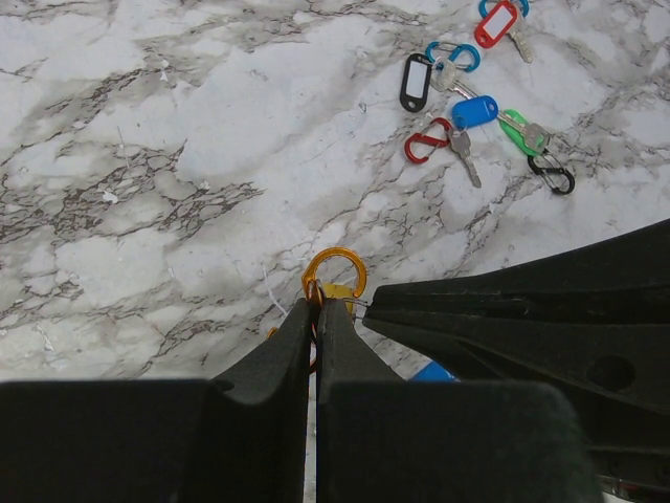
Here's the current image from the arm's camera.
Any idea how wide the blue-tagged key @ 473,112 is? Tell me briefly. The width of the blue-tagged key @ 473,112 is 2.2 centimetres.
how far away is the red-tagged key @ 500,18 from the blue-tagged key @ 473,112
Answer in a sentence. A straight line from the blue-tagged key @ 473,112 to the red-tagged key @ 500,18 would be 10.0 centimetres long.
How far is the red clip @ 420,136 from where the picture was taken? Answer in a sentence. The red clip @ 420,136 appears at a camera distance of 31.6 centimetres.
